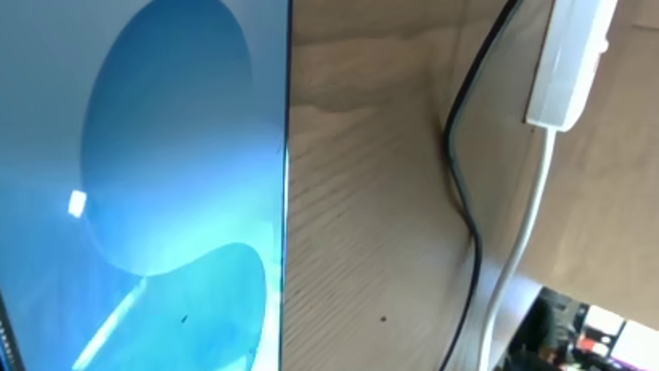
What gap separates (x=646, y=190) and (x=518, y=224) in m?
0.398

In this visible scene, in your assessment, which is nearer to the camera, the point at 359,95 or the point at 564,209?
the point at 359,95

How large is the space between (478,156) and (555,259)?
0.625 meters

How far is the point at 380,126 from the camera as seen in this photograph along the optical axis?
17.6cm

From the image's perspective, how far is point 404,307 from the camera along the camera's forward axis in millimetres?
267

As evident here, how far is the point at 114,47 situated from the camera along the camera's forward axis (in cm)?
7.2

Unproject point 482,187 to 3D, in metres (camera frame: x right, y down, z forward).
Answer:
(0.091, 0.001, 0.320)

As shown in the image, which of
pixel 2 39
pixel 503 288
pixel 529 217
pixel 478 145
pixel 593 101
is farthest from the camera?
pixel 593 101

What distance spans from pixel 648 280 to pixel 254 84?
2.738ft

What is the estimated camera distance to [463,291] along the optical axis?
0.377 metres

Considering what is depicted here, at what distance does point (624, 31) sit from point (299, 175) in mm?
622

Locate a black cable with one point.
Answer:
[466, 209]

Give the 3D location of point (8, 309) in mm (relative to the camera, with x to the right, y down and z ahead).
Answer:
(-44, 17, 67)

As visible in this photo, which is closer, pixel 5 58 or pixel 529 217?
pixel 5 58

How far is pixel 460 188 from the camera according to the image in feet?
0.886

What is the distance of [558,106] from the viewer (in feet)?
1.093

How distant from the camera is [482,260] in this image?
387 millimetres

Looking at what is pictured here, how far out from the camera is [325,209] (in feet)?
0.536
